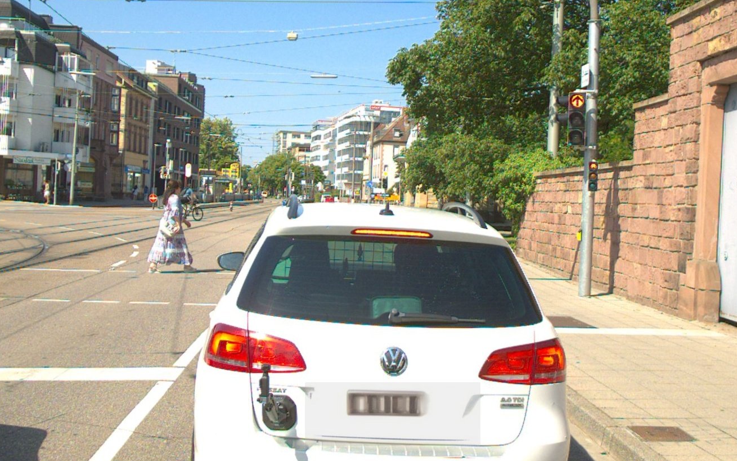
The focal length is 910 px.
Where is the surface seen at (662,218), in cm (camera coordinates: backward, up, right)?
(-1321, 17, 425)

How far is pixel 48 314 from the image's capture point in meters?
10.8

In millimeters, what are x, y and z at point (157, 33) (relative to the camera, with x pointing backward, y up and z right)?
(-41689, 8704, -9776)

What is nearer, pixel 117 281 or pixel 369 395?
pixel 369 395

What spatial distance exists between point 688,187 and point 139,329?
7.28 metres

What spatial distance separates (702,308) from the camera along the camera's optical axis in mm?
11631

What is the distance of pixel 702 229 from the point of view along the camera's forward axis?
38.7 ft

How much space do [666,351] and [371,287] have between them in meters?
5.92

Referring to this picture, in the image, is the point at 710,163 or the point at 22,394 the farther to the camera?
the point at 710,163

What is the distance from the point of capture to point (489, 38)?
23.1 meters

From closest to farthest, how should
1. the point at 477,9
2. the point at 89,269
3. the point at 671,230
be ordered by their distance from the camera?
the point at 671,230
the point at 89,269
the point at 477,9

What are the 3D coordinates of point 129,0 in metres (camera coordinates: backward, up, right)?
(-20.37, 4.97, -5.42)

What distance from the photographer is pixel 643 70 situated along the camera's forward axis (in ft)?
67.4

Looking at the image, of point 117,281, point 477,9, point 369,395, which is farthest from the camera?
point 477,9

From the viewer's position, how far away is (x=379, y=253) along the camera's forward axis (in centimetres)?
390

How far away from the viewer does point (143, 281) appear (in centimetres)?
1489

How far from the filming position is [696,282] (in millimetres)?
11734

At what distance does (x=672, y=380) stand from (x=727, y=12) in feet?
18.2

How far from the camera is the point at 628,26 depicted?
65.7ft

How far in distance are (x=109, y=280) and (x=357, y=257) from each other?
11.9m

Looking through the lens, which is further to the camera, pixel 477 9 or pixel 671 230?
pixel 477 9

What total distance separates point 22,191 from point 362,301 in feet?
237

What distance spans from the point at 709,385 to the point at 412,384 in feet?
14.6
